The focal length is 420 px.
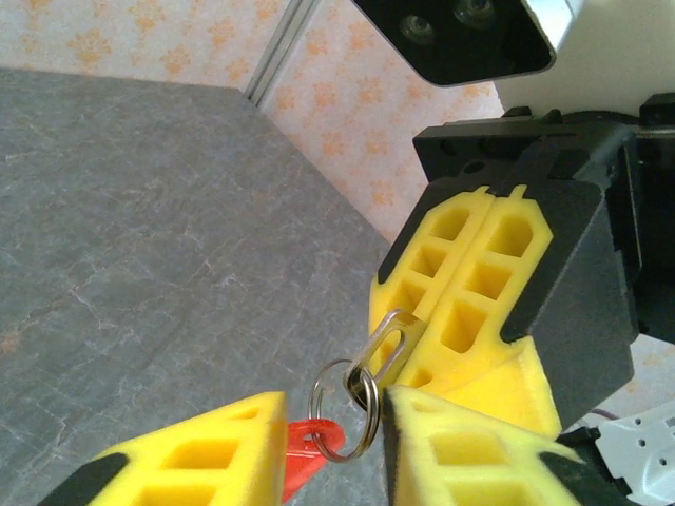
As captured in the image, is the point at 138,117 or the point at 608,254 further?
the point at 138,117

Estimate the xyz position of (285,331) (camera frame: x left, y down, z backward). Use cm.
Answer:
(5.2, 8.6, -46.1)

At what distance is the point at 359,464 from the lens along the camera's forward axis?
0.399 metres

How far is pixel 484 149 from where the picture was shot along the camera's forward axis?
127 millimetres

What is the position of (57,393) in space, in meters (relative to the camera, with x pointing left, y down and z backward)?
(0.198, 0.101, -0.296)

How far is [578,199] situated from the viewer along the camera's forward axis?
89 millimetres

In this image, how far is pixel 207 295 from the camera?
0.434 metres

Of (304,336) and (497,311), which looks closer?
(497,311)

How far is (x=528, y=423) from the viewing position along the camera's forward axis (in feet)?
0.294

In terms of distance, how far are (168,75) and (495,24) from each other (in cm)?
71.4

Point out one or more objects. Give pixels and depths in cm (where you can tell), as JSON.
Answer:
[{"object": "table", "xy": [158, 211], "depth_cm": 47.4}, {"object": "thin wire ring", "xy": [340, 458]}]

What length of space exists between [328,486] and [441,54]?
367mm

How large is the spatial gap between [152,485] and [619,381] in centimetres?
11.1

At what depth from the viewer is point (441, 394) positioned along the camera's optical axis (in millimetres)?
89

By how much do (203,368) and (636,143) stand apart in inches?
14.16

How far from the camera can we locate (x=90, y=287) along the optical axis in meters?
0.365

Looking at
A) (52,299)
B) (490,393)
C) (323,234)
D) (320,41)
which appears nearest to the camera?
(490,393)

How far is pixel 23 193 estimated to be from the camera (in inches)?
15.37
